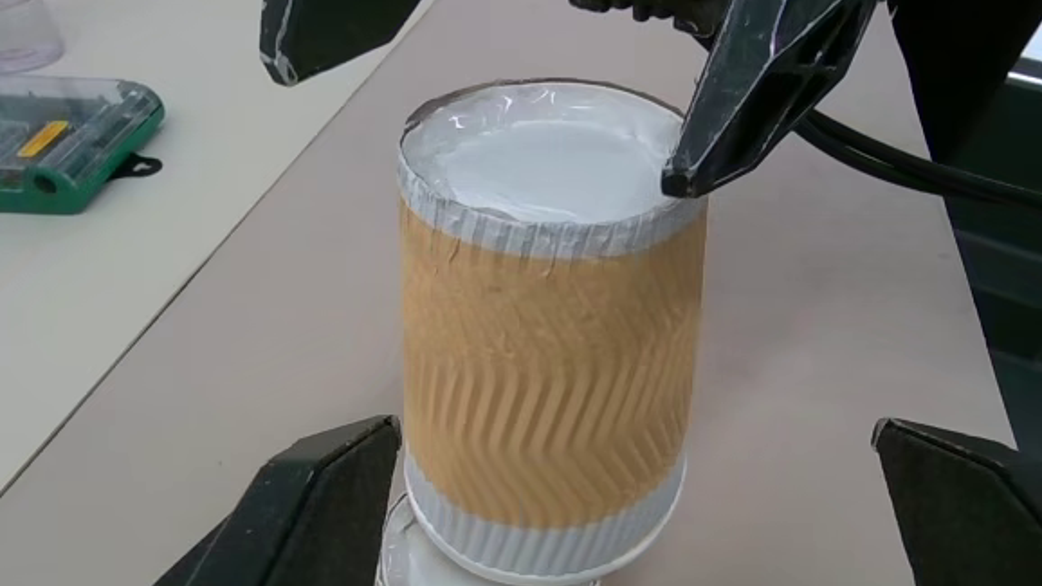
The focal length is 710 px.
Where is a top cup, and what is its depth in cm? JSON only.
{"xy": [554, 267], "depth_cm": 10.7}
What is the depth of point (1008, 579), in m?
0.07
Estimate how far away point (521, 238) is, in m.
0.10
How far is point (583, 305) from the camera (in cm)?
11.1
